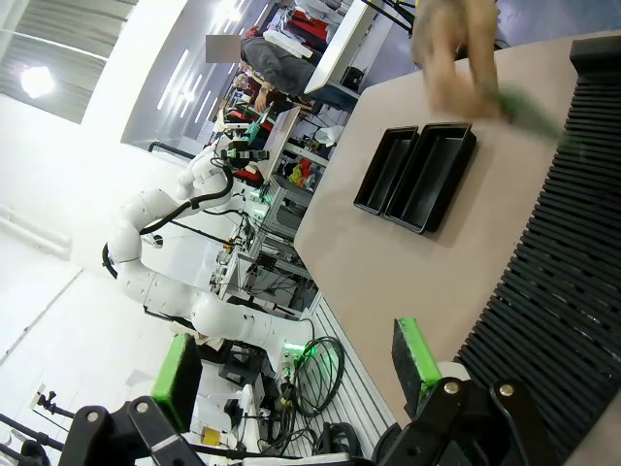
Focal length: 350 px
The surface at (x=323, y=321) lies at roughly 1.09 meters from the camera.
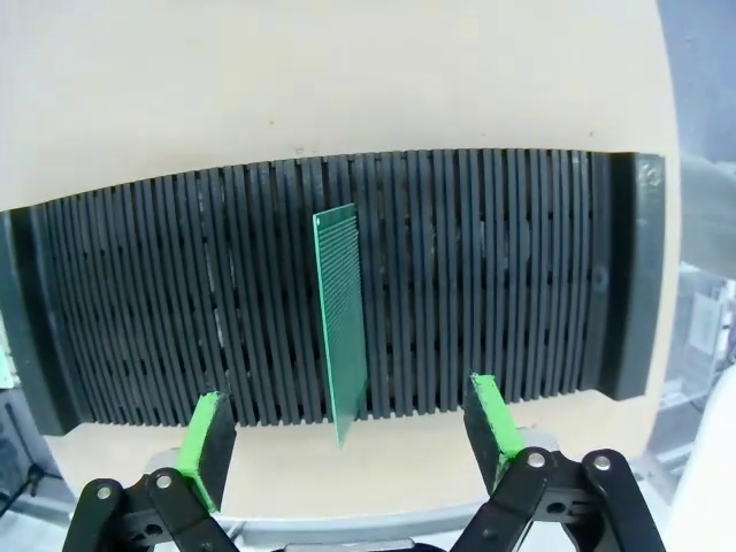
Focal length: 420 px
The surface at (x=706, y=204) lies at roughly 1.12 meters from the camera.
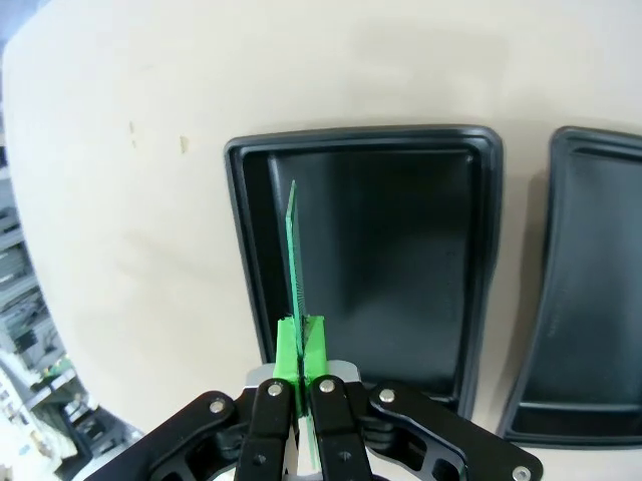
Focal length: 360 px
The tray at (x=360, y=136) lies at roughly 0.16 meters from the camera.
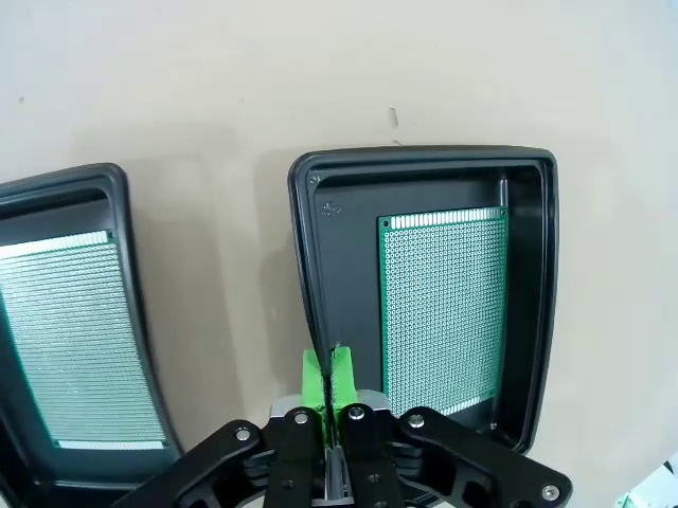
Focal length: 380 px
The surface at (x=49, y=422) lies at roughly 0.16 meters from the camera.
